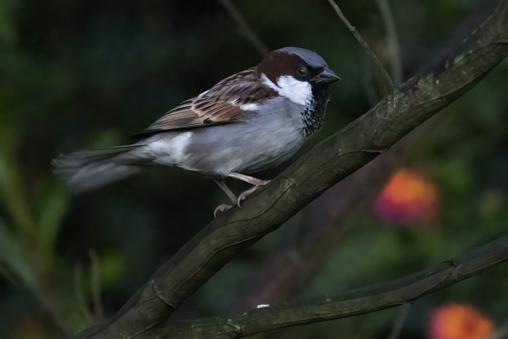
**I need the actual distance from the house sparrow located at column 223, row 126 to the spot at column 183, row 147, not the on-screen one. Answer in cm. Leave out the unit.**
2.5

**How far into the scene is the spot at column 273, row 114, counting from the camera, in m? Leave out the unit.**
0.515

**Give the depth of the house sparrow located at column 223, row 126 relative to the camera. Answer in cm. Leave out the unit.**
52.7

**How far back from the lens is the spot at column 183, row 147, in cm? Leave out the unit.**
52.8

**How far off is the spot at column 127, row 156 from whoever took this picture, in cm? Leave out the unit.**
54.4

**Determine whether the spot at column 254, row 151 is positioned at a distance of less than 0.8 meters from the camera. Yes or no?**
Yes.

